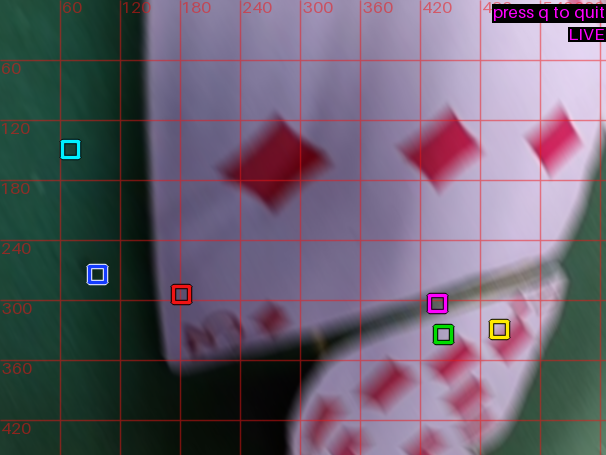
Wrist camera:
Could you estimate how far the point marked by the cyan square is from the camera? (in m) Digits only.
0.053
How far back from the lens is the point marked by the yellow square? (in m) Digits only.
0.109
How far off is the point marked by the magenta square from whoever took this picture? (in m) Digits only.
0.093
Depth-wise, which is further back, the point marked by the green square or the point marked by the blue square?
point marked by the green square
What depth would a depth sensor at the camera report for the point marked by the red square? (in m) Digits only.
0.067
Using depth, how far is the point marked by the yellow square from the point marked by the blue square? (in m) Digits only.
0.085
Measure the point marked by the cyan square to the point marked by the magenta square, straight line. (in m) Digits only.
0.068
